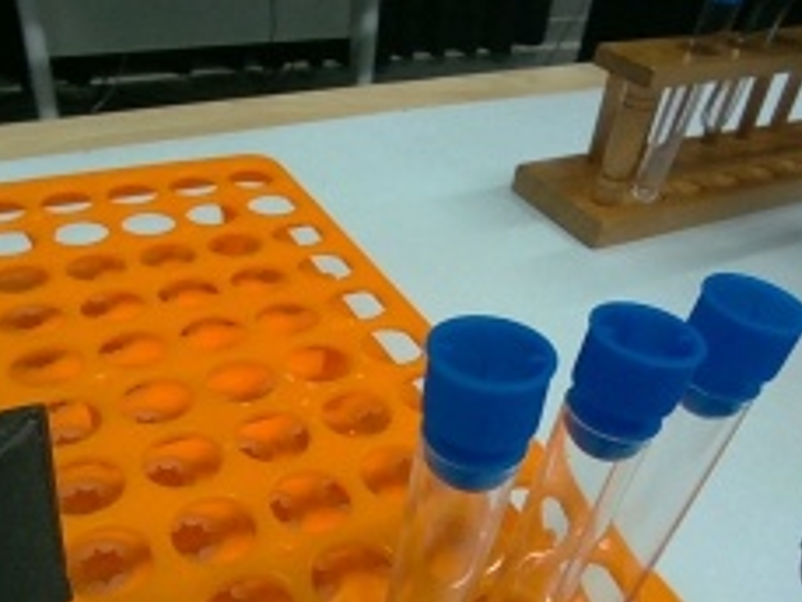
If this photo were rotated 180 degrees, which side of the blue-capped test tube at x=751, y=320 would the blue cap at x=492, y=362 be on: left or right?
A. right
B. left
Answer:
A
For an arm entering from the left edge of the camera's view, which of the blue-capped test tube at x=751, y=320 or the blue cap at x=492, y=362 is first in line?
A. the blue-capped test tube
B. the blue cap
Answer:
B
